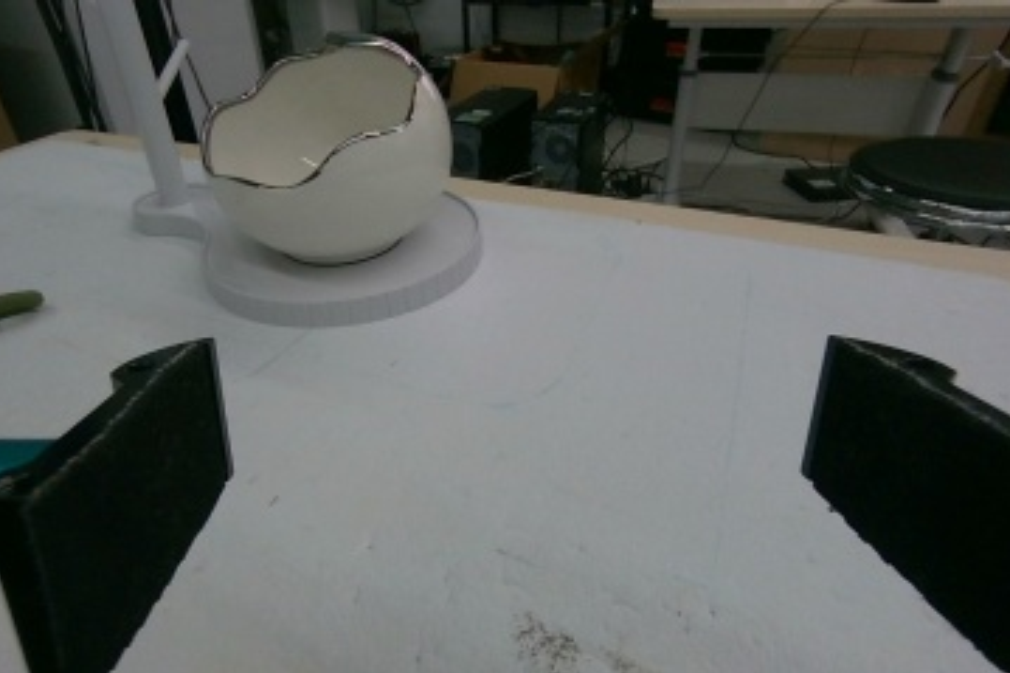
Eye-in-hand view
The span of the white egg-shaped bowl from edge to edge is 123 mm.
